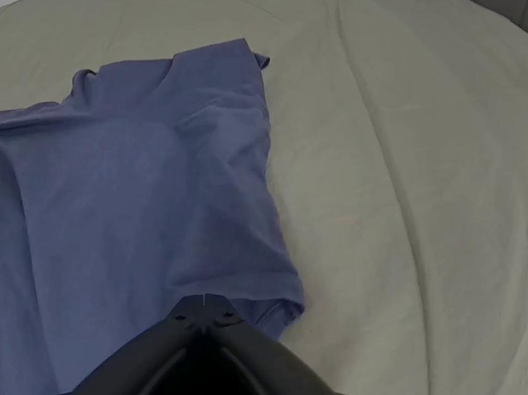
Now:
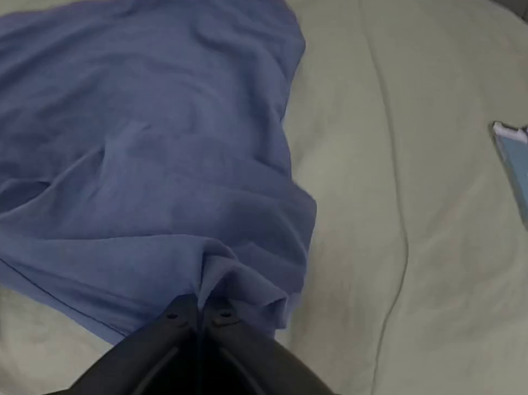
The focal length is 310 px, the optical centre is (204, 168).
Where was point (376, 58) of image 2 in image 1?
[389, 158]
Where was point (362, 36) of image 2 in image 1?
[361, 115]
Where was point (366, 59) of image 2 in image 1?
[377, 167]
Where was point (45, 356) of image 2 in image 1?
out of view
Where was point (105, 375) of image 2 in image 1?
on the gripper
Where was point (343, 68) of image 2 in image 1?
[348, 198]
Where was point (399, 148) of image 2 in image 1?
[434, 341]
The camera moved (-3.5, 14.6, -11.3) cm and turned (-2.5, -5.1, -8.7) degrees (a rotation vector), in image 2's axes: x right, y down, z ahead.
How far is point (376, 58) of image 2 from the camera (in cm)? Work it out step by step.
Same point in image 1: (389, 158)
Lens distortion: too large to triangulate
Depth ≈ 33.5 cm
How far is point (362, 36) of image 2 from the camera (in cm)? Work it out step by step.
Same point in image 1: (361, 115)
Lens distortion: too large to triangulate
Depth ≈ 36.9 cm
